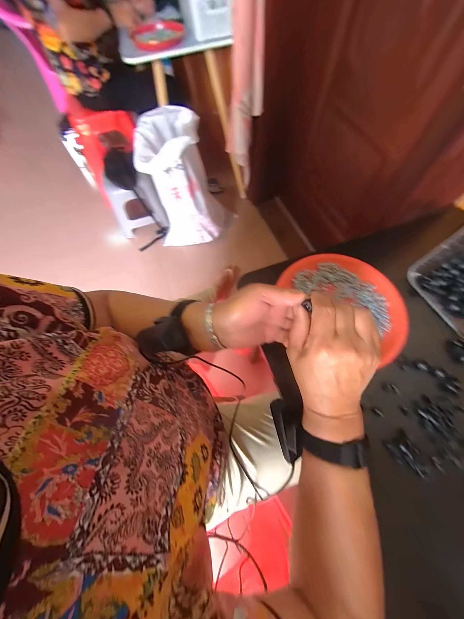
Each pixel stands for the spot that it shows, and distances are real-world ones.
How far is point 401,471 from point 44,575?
0.368 meters

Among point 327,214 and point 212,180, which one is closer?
point 327,214

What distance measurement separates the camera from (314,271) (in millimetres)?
384

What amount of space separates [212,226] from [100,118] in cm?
79.4

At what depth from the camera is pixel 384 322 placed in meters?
0.347

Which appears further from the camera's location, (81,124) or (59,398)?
(81,124)

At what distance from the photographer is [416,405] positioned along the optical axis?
31.2 cm

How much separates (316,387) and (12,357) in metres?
0.272

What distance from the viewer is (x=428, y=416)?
0.990ft

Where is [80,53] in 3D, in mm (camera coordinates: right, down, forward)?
(-626, -1056, 925)

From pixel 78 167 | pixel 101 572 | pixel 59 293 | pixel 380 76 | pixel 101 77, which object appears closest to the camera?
pixel 101 572

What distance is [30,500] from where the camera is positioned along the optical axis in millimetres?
143

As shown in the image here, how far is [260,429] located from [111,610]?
0.356m

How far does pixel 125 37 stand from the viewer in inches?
33.70

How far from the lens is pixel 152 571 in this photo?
16.1cm

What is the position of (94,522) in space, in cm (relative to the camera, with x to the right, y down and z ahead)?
(-9.9, 15.3, 16.1)

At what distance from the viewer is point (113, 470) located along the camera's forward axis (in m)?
0.191

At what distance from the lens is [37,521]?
141 millimetres

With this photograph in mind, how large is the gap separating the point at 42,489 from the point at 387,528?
513 millimetres

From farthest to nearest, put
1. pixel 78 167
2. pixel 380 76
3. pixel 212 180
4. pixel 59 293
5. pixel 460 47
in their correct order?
pixel 78 167
pixel 212 180
pixel 380 76
pixel 460 47
pixel 59 293

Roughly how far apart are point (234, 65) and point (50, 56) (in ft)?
2.563

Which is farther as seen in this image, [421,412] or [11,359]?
[421,412]

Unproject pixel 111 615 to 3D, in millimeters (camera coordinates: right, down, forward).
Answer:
(-72, 183, 134)
